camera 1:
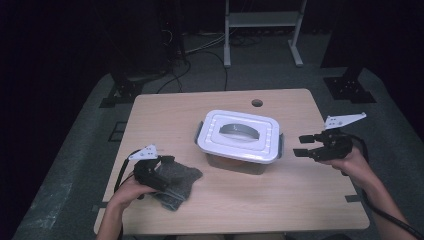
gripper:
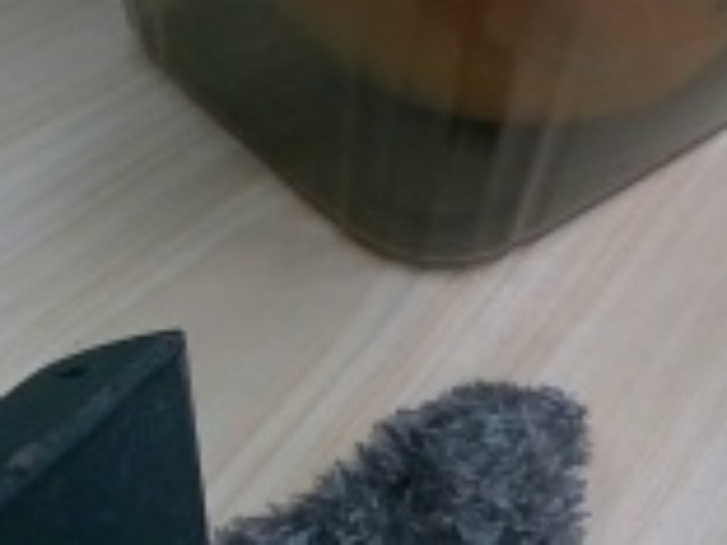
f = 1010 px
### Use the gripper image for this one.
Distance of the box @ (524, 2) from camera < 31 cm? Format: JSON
{"result": true}

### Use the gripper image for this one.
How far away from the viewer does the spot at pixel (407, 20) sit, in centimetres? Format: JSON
{"result_cm": 18.6}

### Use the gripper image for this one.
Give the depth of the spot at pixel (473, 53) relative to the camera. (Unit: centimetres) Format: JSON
{"result_cm": 18.6}

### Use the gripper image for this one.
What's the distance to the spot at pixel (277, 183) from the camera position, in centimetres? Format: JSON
{"result_cm": 24.8}

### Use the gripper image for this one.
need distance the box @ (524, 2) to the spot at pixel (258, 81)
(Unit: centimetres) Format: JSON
{"result_cm": 7.7}

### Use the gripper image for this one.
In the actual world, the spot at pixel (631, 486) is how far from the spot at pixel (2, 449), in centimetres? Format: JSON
{"result_cm": 14.7}

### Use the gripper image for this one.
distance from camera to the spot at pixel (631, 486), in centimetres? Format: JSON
{"result_cm": 19.5}

